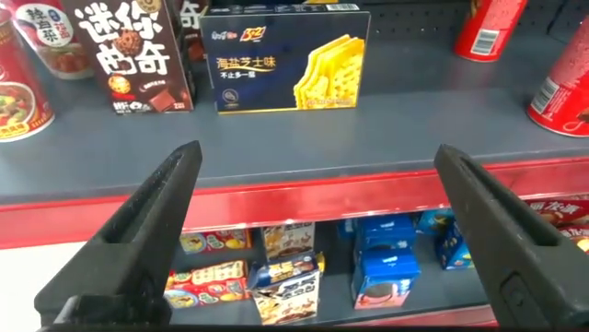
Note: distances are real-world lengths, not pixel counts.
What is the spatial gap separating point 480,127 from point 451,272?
1.304ft

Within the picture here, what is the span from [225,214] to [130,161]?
9.5 centimetres

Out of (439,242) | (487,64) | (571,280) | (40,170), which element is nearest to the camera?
(571,280)

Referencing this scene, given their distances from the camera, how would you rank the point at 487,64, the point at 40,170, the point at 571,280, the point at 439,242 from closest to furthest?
the point at 571,280, the point at 40,170, the point at 487,64, the point at 439,242

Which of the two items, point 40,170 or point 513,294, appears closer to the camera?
point 513,294

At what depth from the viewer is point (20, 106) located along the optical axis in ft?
0.857

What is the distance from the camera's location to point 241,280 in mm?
512

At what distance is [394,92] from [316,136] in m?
0.130

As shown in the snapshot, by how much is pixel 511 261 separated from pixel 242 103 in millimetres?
268

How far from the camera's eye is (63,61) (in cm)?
33.0

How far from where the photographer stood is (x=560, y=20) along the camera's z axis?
19.75 inches

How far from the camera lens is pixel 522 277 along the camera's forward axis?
76 mm

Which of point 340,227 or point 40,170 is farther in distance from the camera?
point 340,227

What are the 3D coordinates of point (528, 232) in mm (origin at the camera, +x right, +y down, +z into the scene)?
(65, 18, 83)

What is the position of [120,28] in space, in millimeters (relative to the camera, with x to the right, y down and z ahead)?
(-144, -117, 248)

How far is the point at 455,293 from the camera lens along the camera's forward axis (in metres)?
0.577

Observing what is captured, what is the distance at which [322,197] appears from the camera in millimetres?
260

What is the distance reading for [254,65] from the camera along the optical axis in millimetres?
282

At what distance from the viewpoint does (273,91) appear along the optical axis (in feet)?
0.993

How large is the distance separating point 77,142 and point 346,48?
0.863 feet

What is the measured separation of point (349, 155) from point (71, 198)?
0.765 feet

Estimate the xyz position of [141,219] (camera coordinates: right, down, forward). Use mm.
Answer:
(-44, 14, 87)

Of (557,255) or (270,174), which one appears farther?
(270,174)
